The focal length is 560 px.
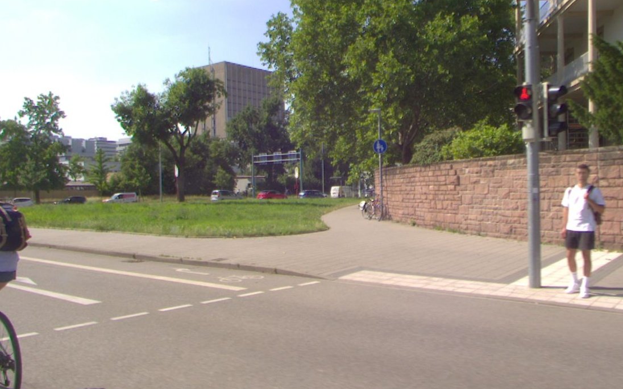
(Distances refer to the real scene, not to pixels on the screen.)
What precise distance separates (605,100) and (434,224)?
8206 millimetres

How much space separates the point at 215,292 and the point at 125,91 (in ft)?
134

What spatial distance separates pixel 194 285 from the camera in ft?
32.3

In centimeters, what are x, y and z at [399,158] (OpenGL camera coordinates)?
(699, 275, -4390)

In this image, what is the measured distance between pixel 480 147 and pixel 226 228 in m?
9.17

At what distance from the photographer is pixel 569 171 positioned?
1335 centimetres

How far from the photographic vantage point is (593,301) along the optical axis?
777 centimetres

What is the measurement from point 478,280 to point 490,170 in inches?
271

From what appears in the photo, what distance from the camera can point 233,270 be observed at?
11842mm

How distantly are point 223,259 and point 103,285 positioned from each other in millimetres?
3442

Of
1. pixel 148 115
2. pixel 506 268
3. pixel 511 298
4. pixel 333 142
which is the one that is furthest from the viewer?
pixel 148 115

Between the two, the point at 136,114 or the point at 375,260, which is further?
the point at 136,114

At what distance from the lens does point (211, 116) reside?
156 feet

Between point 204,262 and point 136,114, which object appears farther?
point 136,114

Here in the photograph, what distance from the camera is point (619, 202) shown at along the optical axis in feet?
40.4

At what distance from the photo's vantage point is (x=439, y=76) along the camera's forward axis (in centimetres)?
2717

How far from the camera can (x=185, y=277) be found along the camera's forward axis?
10.8 meters

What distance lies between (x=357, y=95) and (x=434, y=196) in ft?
44.1

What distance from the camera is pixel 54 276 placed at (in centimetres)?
1125

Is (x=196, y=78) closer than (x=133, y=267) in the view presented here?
No

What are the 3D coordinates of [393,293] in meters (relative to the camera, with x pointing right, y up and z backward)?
(1.30, -1.53, -8.83)

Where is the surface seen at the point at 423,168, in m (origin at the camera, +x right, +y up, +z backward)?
(3.97, 0.88, -19.48)

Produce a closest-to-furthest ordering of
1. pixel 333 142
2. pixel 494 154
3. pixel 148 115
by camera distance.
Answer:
pixel 494 154, pixel 333 142, pixel 148 115
